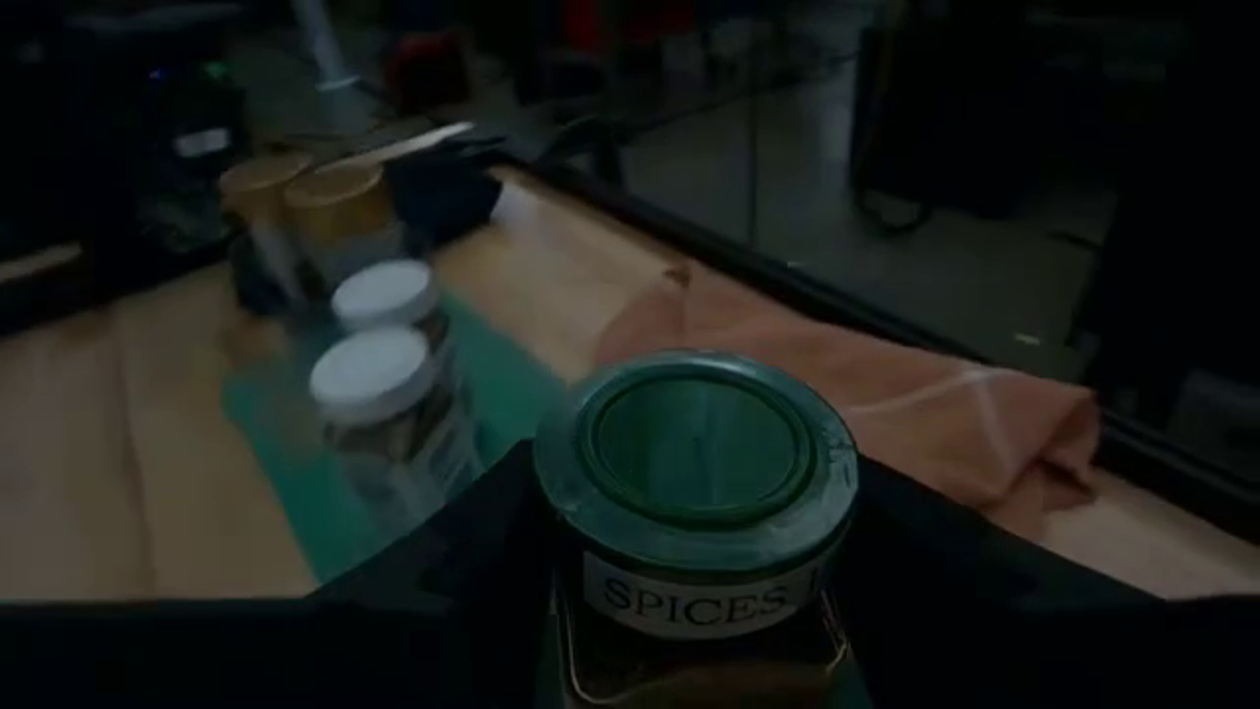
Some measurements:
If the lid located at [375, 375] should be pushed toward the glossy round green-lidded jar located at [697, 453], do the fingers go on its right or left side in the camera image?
left
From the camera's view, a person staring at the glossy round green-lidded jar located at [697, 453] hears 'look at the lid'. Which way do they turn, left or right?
left
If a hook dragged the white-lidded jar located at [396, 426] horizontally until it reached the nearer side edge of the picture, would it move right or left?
left
